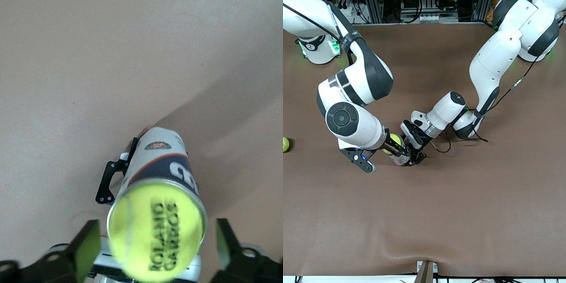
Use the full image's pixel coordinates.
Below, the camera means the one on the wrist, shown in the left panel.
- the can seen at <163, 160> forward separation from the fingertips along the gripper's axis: 2.5 cm
